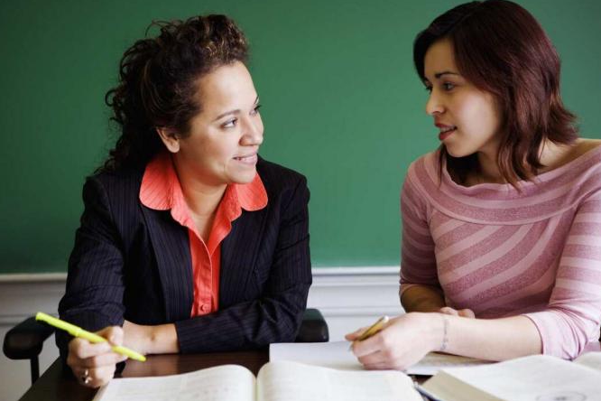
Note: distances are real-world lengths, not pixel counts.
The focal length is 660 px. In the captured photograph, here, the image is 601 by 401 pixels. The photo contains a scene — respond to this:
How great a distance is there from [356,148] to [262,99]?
35 cm

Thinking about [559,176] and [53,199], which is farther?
[53,199]

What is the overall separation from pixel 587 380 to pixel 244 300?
32.0 inches

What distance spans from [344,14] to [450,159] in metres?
0.79

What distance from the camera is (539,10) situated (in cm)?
217

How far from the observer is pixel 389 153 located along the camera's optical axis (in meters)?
2.20

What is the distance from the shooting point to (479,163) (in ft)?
5.07

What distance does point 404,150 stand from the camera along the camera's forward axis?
2.20 m

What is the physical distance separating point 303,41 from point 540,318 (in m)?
1.28

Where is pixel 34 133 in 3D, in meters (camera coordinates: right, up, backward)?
(-0.85, 0.22, -2.11)

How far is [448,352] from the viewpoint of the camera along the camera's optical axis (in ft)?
3.68

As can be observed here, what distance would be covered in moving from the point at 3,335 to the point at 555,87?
1.90 meters

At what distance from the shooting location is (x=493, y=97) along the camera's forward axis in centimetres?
137

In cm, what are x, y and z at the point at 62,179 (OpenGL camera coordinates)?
(-77, 7, -213)

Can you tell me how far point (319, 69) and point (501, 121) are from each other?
2.83 ft

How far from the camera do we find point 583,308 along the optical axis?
47.4 inches

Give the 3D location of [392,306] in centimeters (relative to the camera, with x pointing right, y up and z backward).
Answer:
(33, -37, -231)

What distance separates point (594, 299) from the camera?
122 centimetres

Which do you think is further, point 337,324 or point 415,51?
point 337,324

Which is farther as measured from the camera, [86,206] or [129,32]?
[129,32]

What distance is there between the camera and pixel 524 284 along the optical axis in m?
1.38
